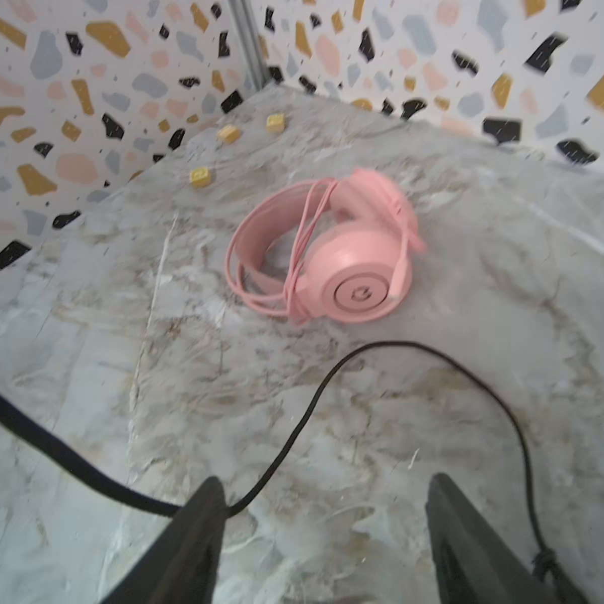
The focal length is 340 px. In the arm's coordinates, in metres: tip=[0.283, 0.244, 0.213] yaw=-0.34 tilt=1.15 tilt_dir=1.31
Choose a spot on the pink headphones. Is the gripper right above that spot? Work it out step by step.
Pink headphones: at (349, 282)
Where the gripper would land: (371, 550)
Gap right in the picture: about 0.003 m
Gap up in the picture: about 0.178 m
Picture right, in the arm's axes = (cos(yaw), sin(yaw)) = (cos(-0.34), sin(-0.34)) = (0.943, -0.333)
Picture up, in the arm's axes = (-sin(yaw), cos(yaw)) = (0.333, 0.943)
Move = gap right * picture right + gap up * picture up = 0.003 * (0.943, -0.333) + 0.178 * (0.333, 0.943) = (0.062, 0.167) m
New position = tip + move = (0.283, 0.244) + (0.062, 0.167) = (0.345, 0.411) m
Distance to move = sqrt(0.062^2 + 0.167^2) = 0.178 m
Lined up (within 0.02 m)? 0.178 >= 0.02, so no
